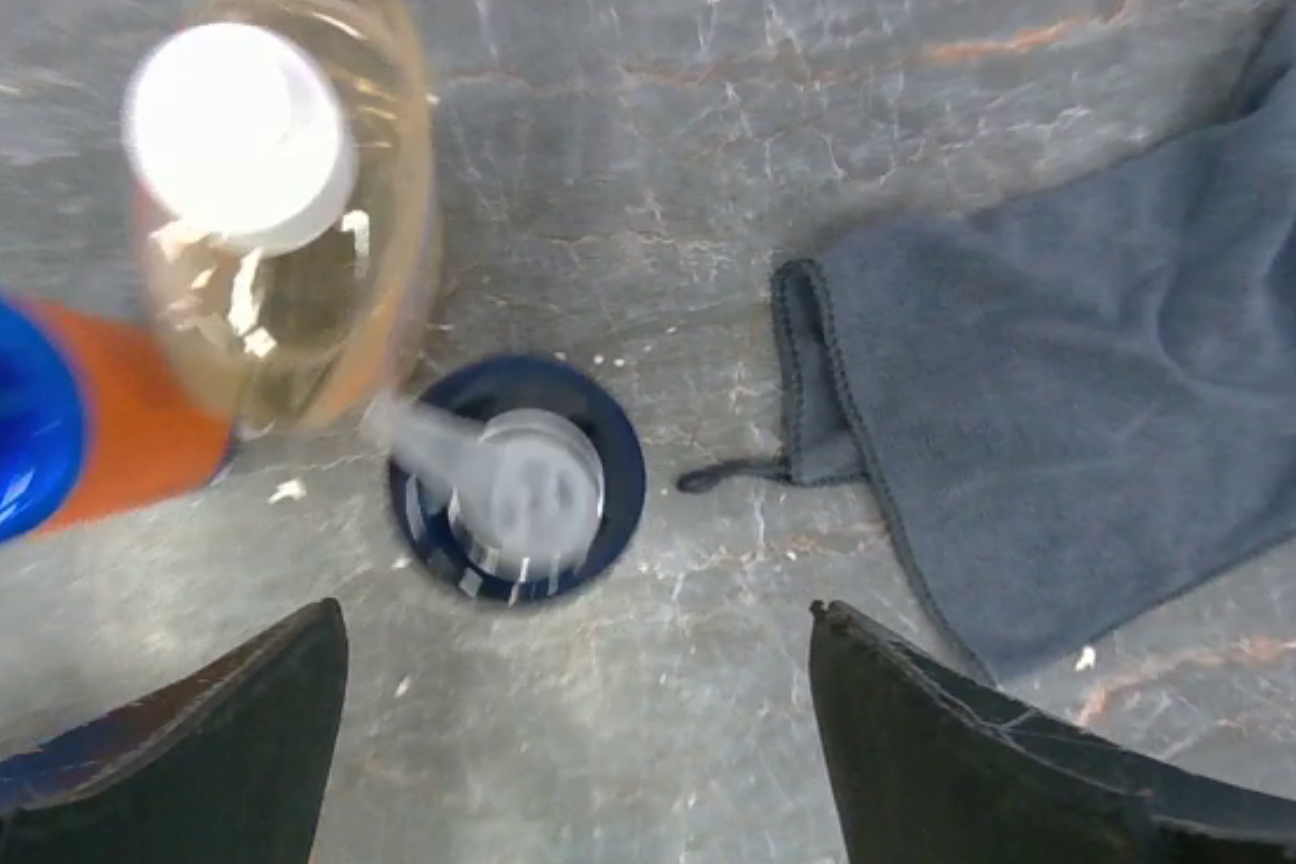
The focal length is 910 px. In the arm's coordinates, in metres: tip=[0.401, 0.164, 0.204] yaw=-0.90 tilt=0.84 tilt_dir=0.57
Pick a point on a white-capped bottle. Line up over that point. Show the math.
White-capped bottle: pixel (276, 120)
Spot straight below the gripper: (551, 600)
Gap right in the picture ≈ -0.045 m
Gap up in the picture ≈ 0.079 m
Picture right, in the arm's axes = (cos(yaw), sin(yaw)) = (cos(-0.90), sin(-0.90)) = (0.622, -0.783)
Picture up, in the arm's axes = (-sin(yaw), cos(yaw)) = (0.783, 0.622)
Move = gap right × picture right + gap up × picture up = -0.045 × (0.622, -0.783) + 0.079 × (0.783, 0.622) = (0.034, 0.084) m
New position = tip + move = (0.401, 0.164) + (0.034, 0.084) = (0.435, 0.248) m
Distance to move = √(0.034² + 0.084²) = 0.091 m
Lined up before the move (within 0.02 m)? 0.091 ≥ 0.02, so no
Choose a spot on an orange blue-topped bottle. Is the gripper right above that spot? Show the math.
Orange blue-topped bottle: pixel (3, 419)
Spot straight below the gripper: (551, 600)
Gap right in the picture ≈ -0.107 m
Gap up in the picture ≈ 0.039 m
Picture right, in the arm's axes = (cos(yaw), sin(yaw)) = (cos(-0.90), sin(-0.90)) = (0.622, -0.783)
Picture up, in the arm's axes = (-sin(yaw), cos(yaw)) = (0.783, 0.622)
Move = gap right × picture right + gap up × picture up = -0.107 × (0.622, -0.783) + 0.039 × (0.783, 0.622) = (-0.036, 0.108) m
New position = tip + move = (0.401, 0.164) + (-0.036, 0.108) = (0.365, 0.272) m
Distance to move = √((-0.036)² + 0.108²) = 0.114 m
Lined up (within 0.02 m)? 0.114 ≥ 0.02, so no
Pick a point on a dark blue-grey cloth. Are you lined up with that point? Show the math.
Dark blue-grey cloth: pixel (1070, 379)
Spot straight below the gripper: (551, 600)
Gap right in the picture ≈ 0.203 m
Gap up in the picture ≈ 0.064 m
Picture right, in the arm's axes = (cos(yaw), sin(yaw)) = (cos(-0.90), sin(-0.90)) = (0.622, -0.783)
Picture up, in the arm's axes = (-sin(yaw), cos(yaw)) = (0.783, 0.622)
Move = gap right × picture right + gap up × picture up = 0.203 × (0.622, -0.783) + 0.064 × (0.783, 0.622) = (0.176, -0.119) m
New position = tip + move = (0.401, 0.164) + (0.176, -0.119) = (0.577, 0.045) m
Distance to move = √(0.176² + (-0.119)²) = 0.212 m
Lined up (within 0.02 m)? 0.212 ≥ 0.02, so no
